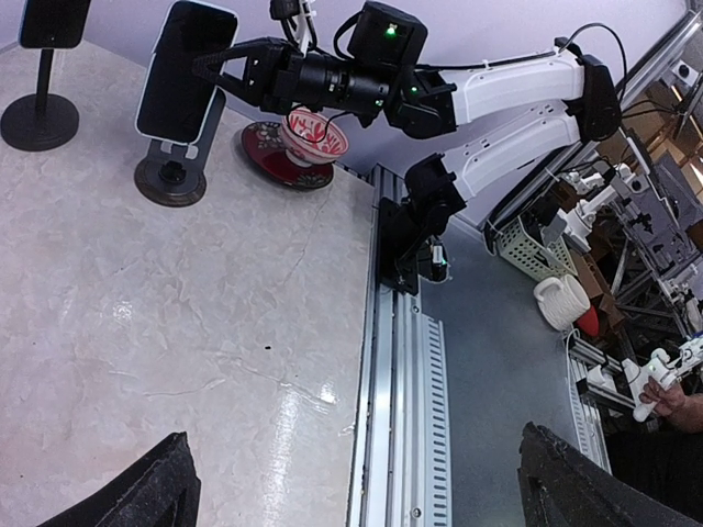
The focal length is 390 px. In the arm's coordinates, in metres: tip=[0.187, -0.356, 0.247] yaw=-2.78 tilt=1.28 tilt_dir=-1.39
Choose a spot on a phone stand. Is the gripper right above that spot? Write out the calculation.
Phone stand: at (169, 178)
Going straight down, the gripper lands at: (198, 518)
Gap right in the picture ≈ -0.124 m
Gap up in the picture ≈ 0.345 m
Picture right, in the arm's axes = (cos(yaw), sin(yaw)) = (cos(-2.78), sin(-2.78)) = (-0.935, -0.354)
Picture up, in the arm's axes = (-sin(yaw), cos(yaw)) = (0.354, -0.935)
Move = gap right × picture right + gap up × picture up = -0.124 × (-0.935, -0.354) + 0.345 × (0.354, -0.935) = (0.238, -0.279) m
New position = tip + move = (0.187, -0.356) + (0.238, -0.279) = (0.425, -0.635) m
Length of the move = √(0.238² + (-0.279)²) = 0.367 m
Lined up (within 0.02 m)? 0.367 ≥ 0.02, so no
